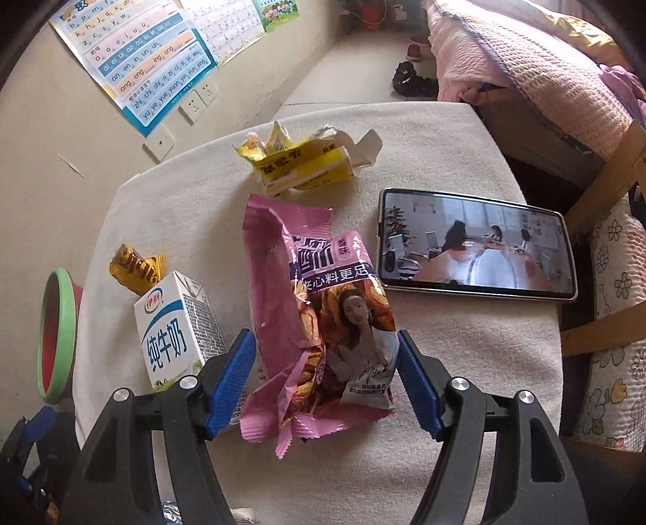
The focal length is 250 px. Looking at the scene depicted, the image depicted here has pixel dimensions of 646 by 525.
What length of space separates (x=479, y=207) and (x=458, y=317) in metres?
0.080

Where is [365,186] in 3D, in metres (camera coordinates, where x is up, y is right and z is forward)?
(0.067, 0.033, 0.186)

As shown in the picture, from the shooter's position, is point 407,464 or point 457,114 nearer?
point 407,464

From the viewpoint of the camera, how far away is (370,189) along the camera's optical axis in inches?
7.23

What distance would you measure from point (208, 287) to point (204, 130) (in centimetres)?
77.3

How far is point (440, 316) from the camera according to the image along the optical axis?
0.460 ft

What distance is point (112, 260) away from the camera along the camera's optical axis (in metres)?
0.157

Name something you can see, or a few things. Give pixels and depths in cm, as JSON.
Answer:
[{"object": "milk carton", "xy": [172, 330], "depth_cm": 13.5}, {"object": "torn yellow box", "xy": [303, 161], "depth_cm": 16.0}, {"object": "pink snack bag", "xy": [318, 323], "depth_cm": 10.8}, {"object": "phone", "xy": [477, 246], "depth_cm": 14.1}, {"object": "small yellow wrapper", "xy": [137, 270], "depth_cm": 17.1}]

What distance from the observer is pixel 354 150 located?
0.164 m

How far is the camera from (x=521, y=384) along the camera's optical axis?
11.0 cm

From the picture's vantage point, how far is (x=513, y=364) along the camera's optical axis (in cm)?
11.6

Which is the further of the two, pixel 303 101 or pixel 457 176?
pixel 303 101

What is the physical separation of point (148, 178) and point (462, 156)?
39.7cm

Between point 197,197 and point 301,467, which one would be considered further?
point 197,197

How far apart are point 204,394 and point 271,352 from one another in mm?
50

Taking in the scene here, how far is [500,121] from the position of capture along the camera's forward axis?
0.749 ft

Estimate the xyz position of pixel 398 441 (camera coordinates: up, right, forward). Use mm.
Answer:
(-101, 45, 119)

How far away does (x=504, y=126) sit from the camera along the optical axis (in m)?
0.229
